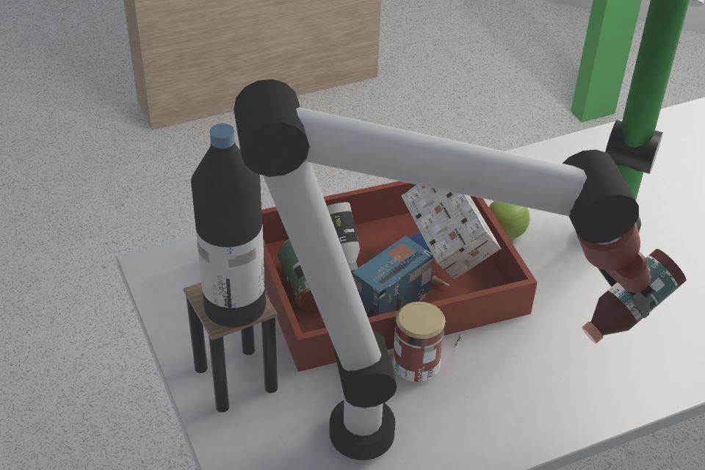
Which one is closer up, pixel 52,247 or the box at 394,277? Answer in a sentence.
Between pixel 52,247 and the box at 394,277, the one that comes first in depth is the box at 394,277.
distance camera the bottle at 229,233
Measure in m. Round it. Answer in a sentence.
The z-distance from the camera to the bottle at 229,233 is 1.4 meters.
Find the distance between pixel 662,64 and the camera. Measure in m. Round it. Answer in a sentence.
The image puts pixel 662,64 at a depth of 1.6 meters.
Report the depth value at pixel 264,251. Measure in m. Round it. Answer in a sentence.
In camera coordinates, pixel 264,251 has a depth of 1.8 meters.
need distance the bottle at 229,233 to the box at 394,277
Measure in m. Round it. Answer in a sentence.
The distance from the bottle at 229,233 to the box at 394,277 is 0.4 meters.
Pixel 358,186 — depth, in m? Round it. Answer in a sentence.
Pixel 358,186 appears at a camera distance of 3.2 meters.
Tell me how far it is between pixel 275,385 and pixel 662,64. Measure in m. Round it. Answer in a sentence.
From pixel 275,385 to pixel 662,64 it is 0.8 meters.
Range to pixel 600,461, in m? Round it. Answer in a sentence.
Pixel 600,461 has a depth from the camera of 2.5 meters.
